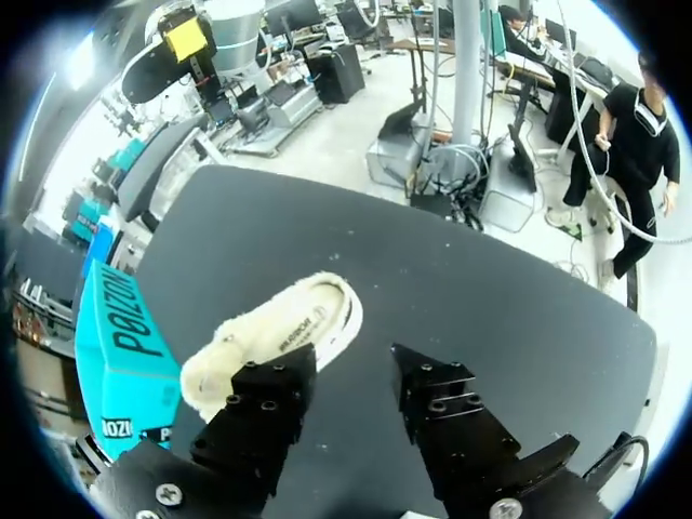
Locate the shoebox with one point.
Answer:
(124, 346)

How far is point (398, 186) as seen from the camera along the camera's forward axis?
1062 mm

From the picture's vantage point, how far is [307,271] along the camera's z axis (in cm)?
29.1

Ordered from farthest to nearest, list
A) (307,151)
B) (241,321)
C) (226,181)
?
1. (307,151)
2. (226,181)
3. (241,321)

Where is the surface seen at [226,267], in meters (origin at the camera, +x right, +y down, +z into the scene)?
(-0.202, 0.002, 0.331)

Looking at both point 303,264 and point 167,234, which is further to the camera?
point 167,234

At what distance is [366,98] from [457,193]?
147.9 cm

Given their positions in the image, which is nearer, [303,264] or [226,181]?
[303,264]

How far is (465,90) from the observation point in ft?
1.873

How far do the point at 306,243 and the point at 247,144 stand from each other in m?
1.979

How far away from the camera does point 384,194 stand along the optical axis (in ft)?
3.615

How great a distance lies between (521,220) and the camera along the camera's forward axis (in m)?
0.770

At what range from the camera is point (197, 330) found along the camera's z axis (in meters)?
0.301

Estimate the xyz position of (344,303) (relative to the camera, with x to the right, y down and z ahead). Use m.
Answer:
(-0.007, 0.035, 0.218)

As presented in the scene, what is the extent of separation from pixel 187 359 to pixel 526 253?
0.527m

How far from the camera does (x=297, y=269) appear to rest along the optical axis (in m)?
0.296

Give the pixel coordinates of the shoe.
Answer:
(277, 346)

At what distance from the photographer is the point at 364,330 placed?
247mm

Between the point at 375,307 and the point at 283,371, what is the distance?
0.586 feet
